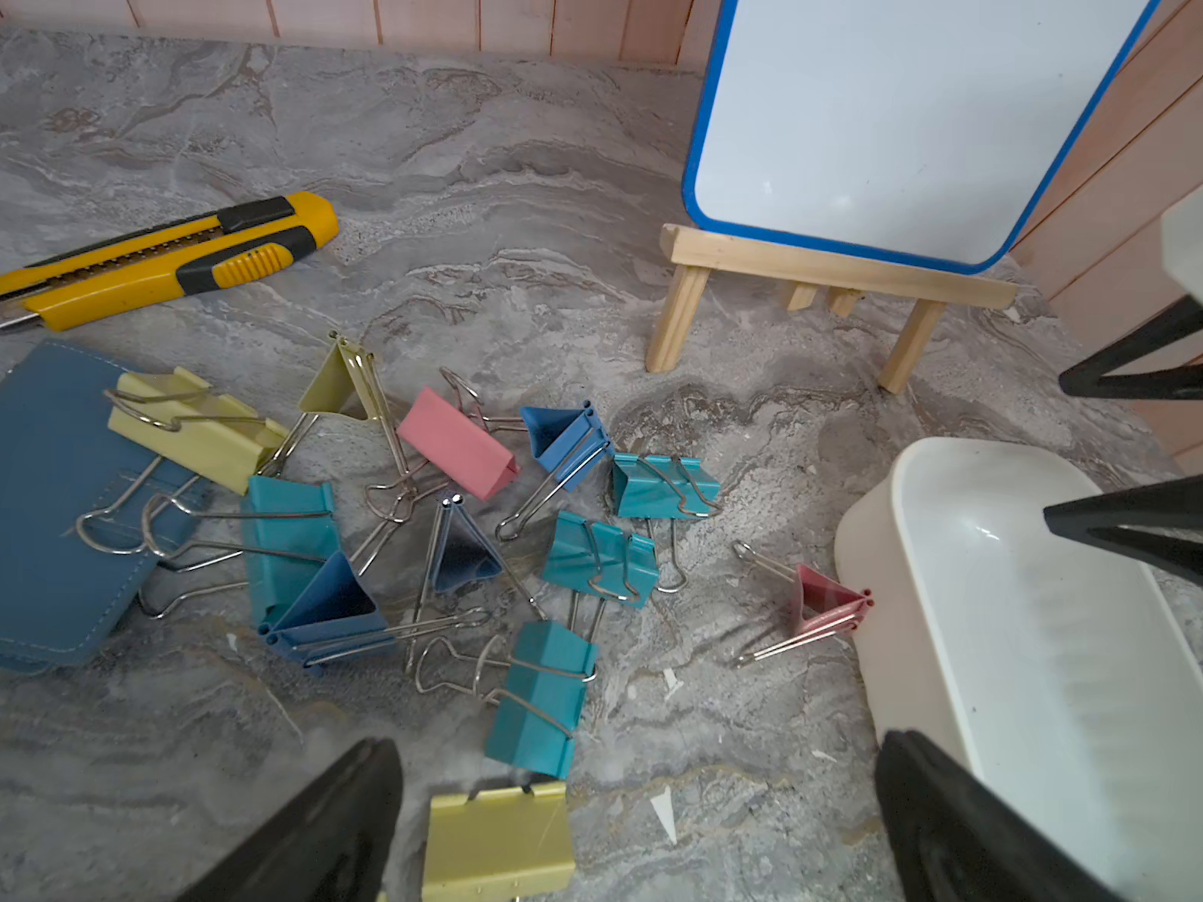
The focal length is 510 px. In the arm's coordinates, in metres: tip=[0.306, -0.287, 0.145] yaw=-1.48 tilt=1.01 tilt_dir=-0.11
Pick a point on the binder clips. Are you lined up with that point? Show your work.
Binder clips: at (459, 444)
Spot straight below the gripper: (548, 759)
Error right in the picture ≈ -0.051 m
Error up in the picture ≈ 0.115 m
Picture right, in the arm's axes = (cos(yaw), sin(yaw)) = (cos(-1.48), sin(-1.48)) = (0.091, -0.996)
Picture up, in the arm's axes = (-sin(yaw), cos(yaw)) = (0.996, 0.091)
Move = error right × picture right + error up × picture up = -0.051 × (0.091, -0.996) + 0.115 × (0.996, 0.091) = (0.110, 0.061) m
Target = tip + move = (0.306, -0.287) + (0.110, 0.061) = (0.416, -0.226) m
Length of the move = √(0.110² + 0.061²) = 0.126 m
Lined up (within 0.02 m)? 0.126 ≥ 0.02, so no
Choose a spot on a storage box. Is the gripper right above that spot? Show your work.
Storage box: at (947, 502)
Spot straight below the gripper: (548, 759)
Error right in the picture ≈ 0.239 m
Error up in the picture ≈ 0.133 m
Picture right, in the arm's axes = (cos(yaw), sin(yaw)) = (cos(-1.48), sin(-1.48)) = (0.091, -0.996)
Picture up, in the arm's axes = (-sin(yaw), cos(yaw)) = (0.996, 0.091)
Move = error right × picture right + error up × picture up = 0.239 × (0.091, -0.996) + 0.133 × (0.996, 0.091) = (0.154, -0.226) m
Target = tip + move = (0.306, -0.287) + (0.154, -0.226) = (0.460, -0.513) m
Length of the move = √(0.154² + (-0.226)²) = 0.273 m
Lined up (within 0.02 m)? 0.273 ≥ 0.02, so no
